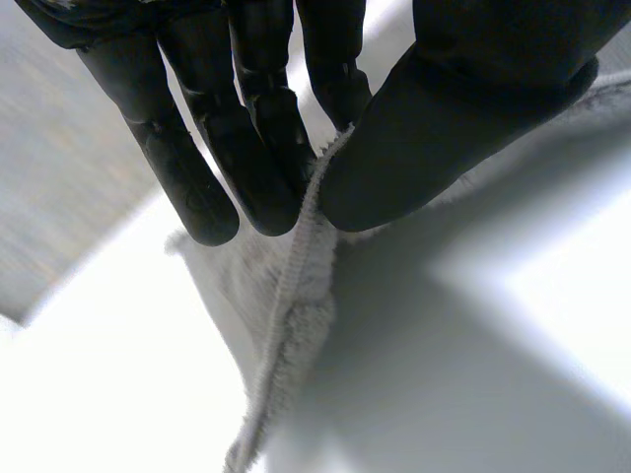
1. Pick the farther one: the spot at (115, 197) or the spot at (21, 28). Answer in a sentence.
Of the pair the spot at (115, 197) and the spot at (21, 28), the one farther out is the spot at (115, 197).
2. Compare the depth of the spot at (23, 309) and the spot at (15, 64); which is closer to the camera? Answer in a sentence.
Comparing how far the spot at (23, 309) and the spot at (15, 64) are from the camera, the nearer is the spot at (15, 64).
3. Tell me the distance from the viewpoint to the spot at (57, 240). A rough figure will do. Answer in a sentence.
Looking through the camera, the spot at (57, 240) is about 59 cm away.
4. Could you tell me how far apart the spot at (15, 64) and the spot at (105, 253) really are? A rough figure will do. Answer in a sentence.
The direct distance between the spot at (15, 64) and the spot at (105, 253) works out to 28 cm.
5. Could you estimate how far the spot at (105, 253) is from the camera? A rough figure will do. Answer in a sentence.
The z-distance from the camera to the spot at (105, 253) is 62 cm.
